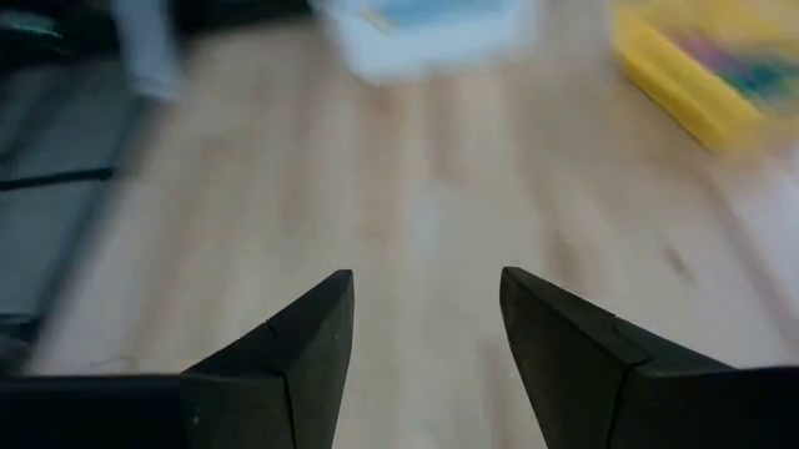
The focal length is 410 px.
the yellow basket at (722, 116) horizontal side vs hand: right
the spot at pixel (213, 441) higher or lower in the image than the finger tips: lower
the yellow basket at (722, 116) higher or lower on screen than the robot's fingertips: higher
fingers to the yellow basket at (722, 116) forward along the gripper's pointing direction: 190 mm
